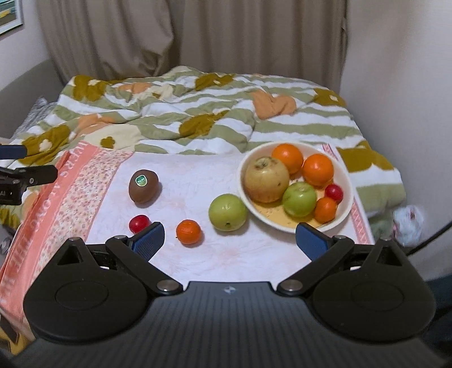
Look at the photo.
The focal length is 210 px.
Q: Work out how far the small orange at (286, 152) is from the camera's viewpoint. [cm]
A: It's 35.4 cm away.
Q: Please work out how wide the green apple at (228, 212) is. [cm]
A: It's about 5.2 cm across.
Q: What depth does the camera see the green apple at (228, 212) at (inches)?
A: I'd estimate 11.1 in.
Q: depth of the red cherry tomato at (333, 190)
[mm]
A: Roughly 317 mm.
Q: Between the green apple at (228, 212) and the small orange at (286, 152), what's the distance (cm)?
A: The distance is about 15.2 cm.
